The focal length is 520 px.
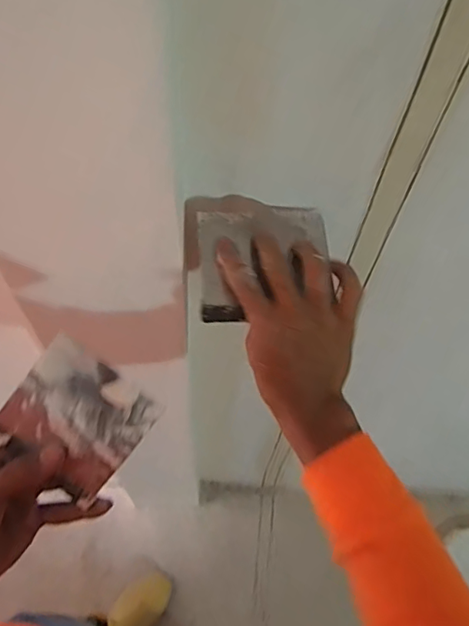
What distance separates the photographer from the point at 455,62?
0.363 m

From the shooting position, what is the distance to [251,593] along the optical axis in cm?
138.3

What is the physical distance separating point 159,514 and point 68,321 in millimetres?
1042

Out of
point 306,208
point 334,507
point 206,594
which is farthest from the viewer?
point 206,594

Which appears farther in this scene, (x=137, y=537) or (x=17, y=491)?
(x=137, y=537)

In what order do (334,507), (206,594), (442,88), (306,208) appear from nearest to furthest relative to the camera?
(442,88)
(334,507)
(306,208)
(206,594)

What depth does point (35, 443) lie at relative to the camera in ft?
1.298

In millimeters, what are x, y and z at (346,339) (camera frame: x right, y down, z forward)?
(91, 21, 444)

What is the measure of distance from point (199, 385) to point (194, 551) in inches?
16.56

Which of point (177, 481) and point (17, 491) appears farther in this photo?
point (177, 481)

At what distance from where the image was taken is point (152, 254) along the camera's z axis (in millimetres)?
512

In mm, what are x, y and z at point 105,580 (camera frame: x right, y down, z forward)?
(-329, 671, 1360)

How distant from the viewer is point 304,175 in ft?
1.489

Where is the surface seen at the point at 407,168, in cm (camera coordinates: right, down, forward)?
(14.7, -12.4, 45.1)

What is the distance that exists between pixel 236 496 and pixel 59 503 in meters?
1.075

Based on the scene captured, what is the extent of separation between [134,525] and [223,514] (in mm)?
233

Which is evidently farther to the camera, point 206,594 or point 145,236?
point 206,594

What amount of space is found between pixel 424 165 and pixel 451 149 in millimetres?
23

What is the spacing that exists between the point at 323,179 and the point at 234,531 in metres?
1.177

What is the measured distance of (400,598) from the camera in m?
0.393

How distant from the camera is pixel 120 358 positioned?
1.736 ft

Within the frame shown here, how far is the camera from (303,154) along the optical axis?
43.0 cm

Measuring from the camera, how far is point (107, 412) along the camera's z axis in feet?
1.289
